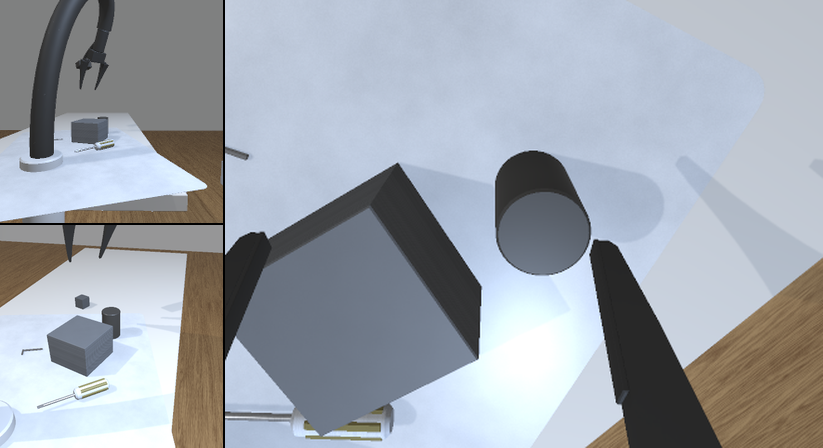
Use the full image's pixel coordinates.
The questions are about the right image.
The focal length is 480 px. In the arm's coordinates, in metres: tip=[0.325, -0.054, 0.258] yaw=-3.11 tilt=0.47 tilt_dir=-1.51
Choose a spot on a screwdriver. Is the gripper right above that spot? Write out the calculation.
Screwdriver: pixel (299, 426)
Where the gripper would land: (469, 100)
Gap right in the image ≈ -0.104 m
Gap up in the image ≈ -0.205 m
Image right, in the arm's axes = (cos(yaw), sin(yaw)) = (cos(-3.11), sin(-3.11)) = (-1.000, -0.032)
Image up, in the arm's axes = (-sin(yaw), cos(yaw)) = (0.032, -1.000)
Move = gap right × image right + gap up × image up = -0.104 × (-1.000, -0.032) + (-0.205) × (0.032, -1.000) = (0.097, 0.208) m
Target = tip + move = (0.325, -0.054) + (0.097, 0.208) = (0.422, 0.154) m
Length of the move = √(0.097² + 0.208²) = 0.230 m
Lined up (within 0.02 m)? 0.230 ≥ 0.02, so no
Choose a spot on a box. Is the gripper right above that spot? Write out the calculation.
Box: pixel (362, 304)
Where the gripper would land: (469, 100)
Gap right in the image ≈ -0.046 m
Gap up in the image ≈ -0.086 m
Image right, in the arm's axes = (cos(yaw), sin(yaw)) = (cos(-3.11), sin(-3.11)) = (-1.000, -0.032)
Image up, in the arm's axes = (-sin(yaw), cos(yaw)) = (0.032, -1.000)
Move = gap right × image right + gap up × image up = -0.046 × (-1.000, -0.032) + (-0.086) × (0.032, -1.000) = (0.043, 0.087) m
Target = tip + move = (0.325, -0.054) + (0.043, 0.087) = (0.368, 0.033) m
Length of the move = √(0.043² + 0.087²) = 0.097 m
Lined up (within 0.02 m)? 0.097 ≥ 0.02, so no
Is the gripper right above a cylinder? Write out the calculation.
Cylinder: pixel (539, 215)
Where the gripper would land: (469, 100)
Gap right in the image ≈ 0.035 m
Gap up in the image ≈ -0.039 m
Image right, in the arm's axes = (cos(yaw), sin(yaw)) = (cos(-3.11), sin(-3.11)) = (-1.000, -0.032)
Image up, in the arm's axes = (-sin(yaw), cos(yaw)) = (0.032, -1.000)
Move = gap right × image right + gap up × image up = 0.035 × (-1.000, -0.032) + (-0.039) × (0.032, -1.000) = (-0.036, 0.038) m
Target = tip + move = (0.325, -0.054) + (-0.036, 0.038) = (0.289, -0.016) m
Length of the move = √((-0.036)² + 0.038²) = 0.052 m
Lined up (within 0.02 m)? 0.052 ≥ 0.02, so no
